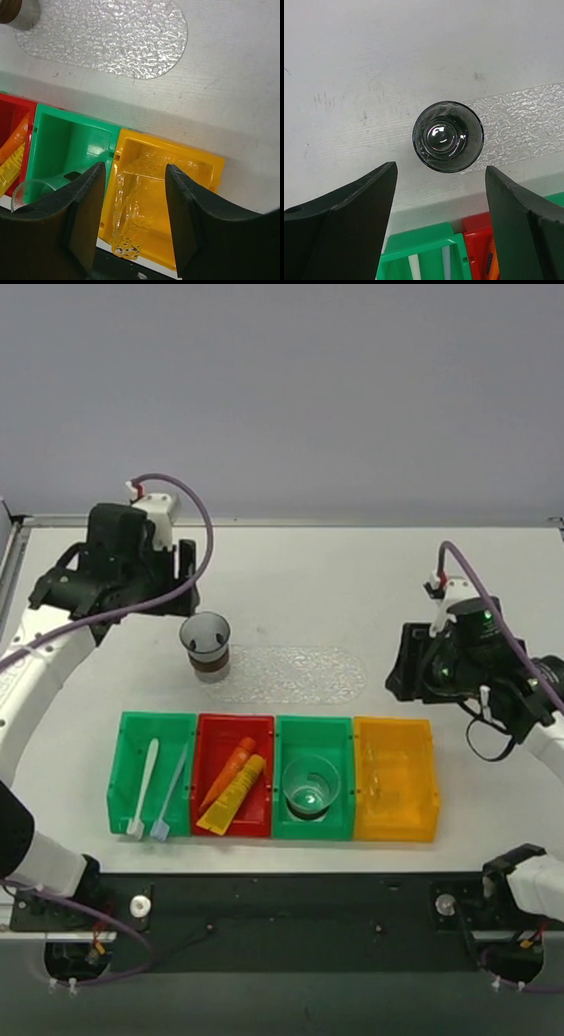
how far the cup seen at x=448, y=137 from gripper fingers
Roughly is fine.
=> around 0.19 m
